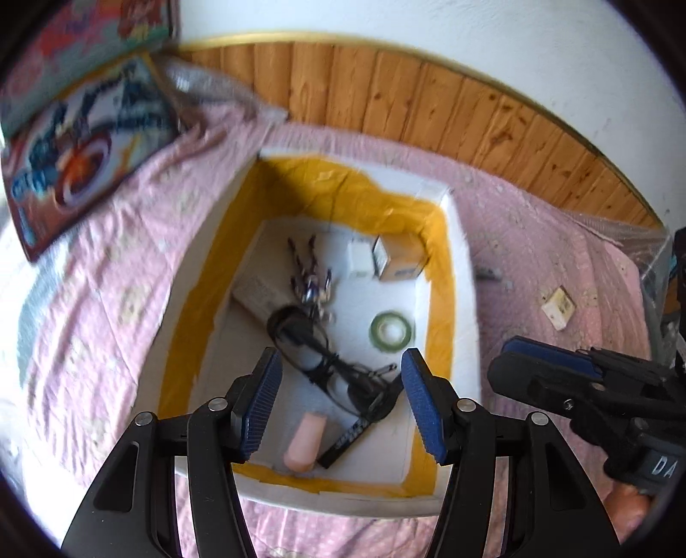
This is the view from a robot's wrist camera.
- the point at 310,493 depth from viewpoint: 4.7 inches
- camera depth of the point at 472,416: 2.7 inches
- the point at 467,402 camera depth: 2.9 inches
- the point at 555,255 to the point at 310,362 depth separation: 6.5 inches
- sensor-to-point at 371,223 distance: 13.3 inches
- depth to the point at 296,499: 4.4 inches
